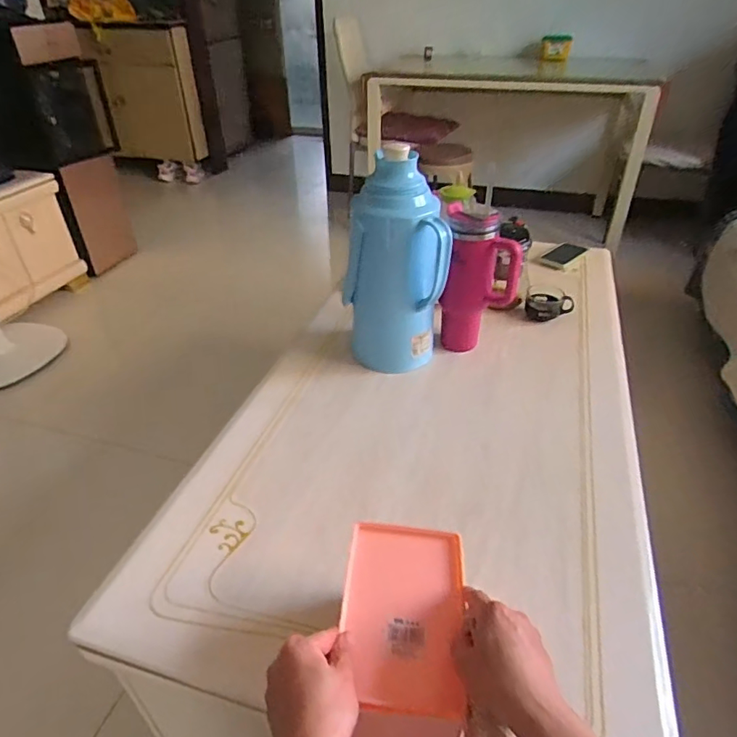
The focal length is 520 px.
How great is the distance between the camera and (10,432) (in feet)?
5.546

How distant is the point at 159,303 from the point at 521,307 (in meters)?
2.085

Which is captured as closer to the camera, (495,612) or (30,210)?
(495,612)

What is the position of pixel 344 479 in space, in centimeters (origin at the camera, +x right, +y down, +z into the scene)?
(-3.4, 16.2, 76.0)

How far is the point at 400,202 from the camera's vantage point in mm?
804

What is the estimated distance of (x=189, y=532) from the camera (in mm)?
685

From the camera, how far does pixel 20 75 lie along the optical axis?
1.807 m

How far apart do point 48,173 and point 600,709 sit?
230.5cm

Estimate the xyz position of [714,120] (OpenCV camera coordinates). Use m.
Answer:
(1.104, -0.791, 1.661)

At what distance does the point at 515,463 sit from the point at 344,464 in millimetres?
256

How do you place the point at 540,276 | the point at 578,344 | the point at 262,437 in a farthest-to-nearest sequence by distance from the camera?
1. the point at 540,276
2. the point at 578,344
3. the point at 262,437

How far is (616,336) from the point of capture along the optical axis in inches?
40.87

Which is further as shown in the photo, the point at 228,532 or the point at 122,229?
the point at 122,229

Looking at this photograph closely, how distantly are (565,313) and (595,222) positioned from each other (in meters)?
1.756

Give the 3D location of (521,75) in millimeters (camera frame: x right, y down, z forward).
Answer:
(700, -1335, 2371)

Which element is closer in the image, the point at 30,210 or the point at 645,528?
the point at 645,528

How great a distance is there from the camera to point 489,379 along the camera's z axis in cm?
94.2

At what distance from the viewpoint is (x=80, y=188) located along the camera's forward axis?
81.68 inches

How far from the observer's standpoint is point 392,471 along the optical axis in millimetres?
773

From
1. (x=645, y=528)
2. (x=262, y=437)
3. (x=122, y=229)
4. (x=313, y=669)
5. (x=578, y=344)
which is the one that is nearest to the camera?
(x=313, y=669)

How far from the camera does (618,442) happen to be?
2.651 ft

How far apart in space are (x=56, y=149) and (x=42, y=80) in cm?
22.9

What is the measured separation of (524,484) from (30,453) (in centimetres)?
160.6
